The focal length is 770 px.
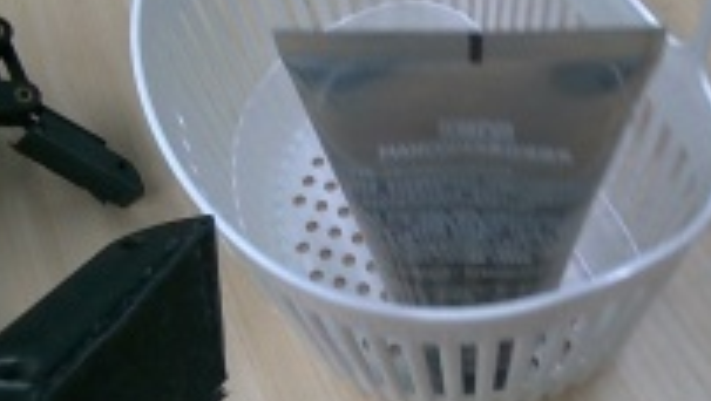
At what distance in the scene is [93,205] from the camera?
290 mm

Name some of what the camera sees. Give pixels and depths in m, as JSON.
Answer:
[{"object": "grey foil sachet", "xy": [469, 156], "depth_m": 0.138}]

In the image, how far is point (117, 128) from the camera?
0.306 metres

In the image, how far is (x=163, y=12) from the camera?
0.203m

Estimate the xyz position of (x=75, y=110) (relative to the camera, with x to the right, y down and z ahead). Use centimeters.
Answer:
(-10.7, -3.5, 31.4)

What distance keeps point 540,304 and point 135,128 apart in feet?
0.676

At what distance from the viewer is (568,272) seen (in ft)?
0.807

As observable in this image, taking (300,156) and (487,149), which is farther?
(300,156)

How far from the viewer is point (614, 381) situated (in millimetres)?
231

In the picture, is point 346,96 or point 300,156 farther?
point 300,156

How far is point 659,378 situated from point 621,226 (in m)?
0.050

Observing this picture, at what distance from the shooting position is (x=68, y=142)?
0.260 m

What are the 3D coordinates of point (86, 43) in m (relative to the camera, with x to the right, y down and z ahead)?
(-0.109, -0.065, 0.331)

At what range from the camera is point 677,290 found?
243mm

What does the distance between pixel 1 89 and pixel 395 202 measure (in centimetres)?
15.7

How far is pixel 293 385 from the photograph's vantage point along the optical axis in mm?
246

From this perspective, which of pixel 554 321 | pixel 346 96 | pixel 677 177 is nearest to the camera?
pixel 346 96

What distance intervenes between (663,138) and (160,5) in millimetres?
131
